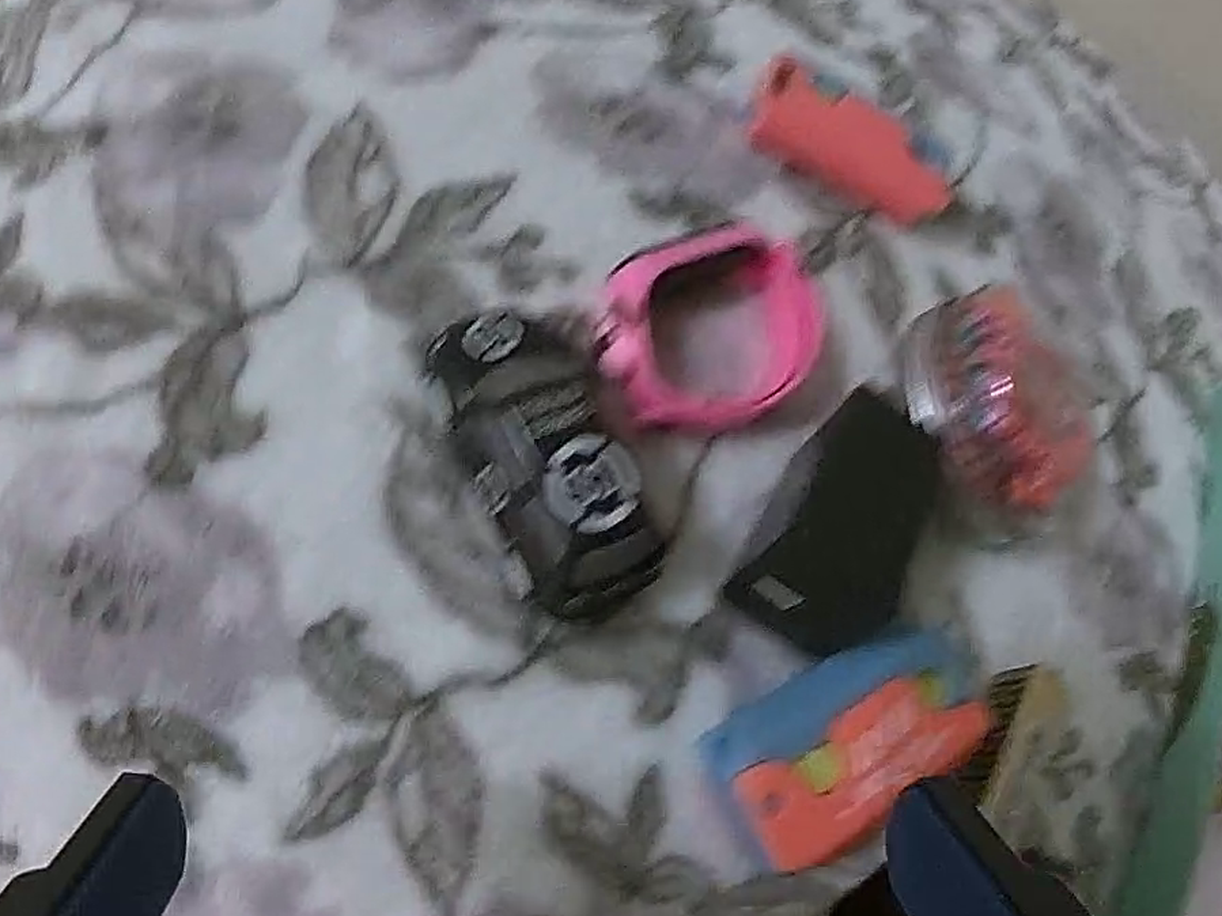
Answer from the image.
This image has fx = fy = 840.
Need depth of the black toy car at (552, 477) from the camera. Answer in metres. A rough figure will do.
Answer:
0.17 metres from the camera.
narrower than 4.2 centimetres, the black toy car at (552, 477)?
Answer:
Yes.
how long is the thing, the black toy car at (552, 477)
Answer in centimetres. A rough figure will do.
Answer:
Probably 7 centimetres.
